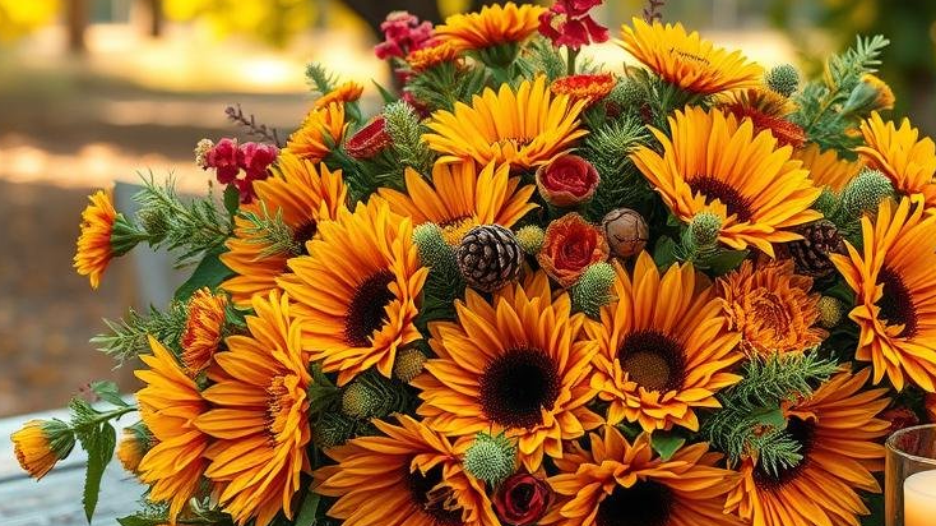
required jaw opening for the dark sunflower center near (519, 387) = 0.04 m.
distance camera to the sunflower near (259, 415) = 1.24 m.
